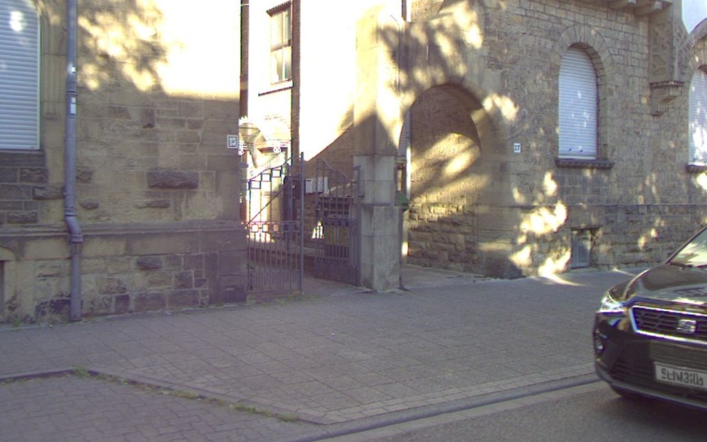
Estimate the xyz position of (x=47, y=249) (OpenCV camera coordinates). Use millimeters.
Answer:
(-3300, 304, 6941)

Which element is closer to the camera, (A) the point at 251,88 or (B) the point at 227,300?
(B) the point at 227,300

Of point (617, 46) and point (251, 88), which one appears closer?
point (617, 46)

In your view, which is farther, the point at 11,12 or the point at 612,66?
the point at 612,66

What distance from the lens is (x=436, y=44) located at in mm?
10518

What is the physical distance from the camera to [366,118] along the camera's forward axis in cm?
984

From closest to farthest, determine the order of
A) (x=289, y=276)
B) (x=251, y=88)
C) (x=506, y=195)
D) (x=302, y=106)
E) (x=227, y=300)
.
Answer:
(x=227, y=300), (x=289, y=276), (x=506, y=195), (x=302, y=106), (x=251, y=88)

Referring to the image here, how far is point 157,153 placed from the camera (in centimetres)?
773

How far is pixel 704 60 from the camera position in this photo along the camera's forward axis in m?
15.4

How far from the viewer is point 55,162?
22.9 feet

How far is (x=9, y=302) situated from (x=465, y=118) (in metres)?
8.12

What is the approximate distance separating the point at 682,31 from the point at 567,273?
5.50 metres

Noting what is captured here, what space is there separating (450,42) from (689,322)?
6672 mm

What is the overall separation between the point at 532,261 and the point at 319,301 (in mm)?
4715

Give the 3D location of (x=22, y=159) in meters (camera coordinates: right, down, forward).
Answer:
(-3.55, -0.63, 6.80)

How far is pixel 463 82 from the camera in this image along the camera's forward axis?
1094cm

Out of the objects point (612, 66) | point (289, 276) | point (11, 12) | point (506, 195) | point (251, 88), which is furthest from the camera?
point (251, 88)

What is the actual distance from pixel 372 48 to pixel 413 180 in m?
3.86

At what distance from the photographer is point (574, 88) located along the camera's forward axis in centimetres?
1298

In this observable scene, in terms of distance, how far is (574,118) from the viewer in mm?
13041

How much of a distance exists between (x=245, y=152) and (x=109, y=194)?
1170 cm

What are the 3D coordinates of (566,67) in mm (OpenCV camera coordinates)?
(3841, -2720, 12897)

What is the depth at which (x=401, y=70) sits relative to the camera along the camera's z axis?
395 inches
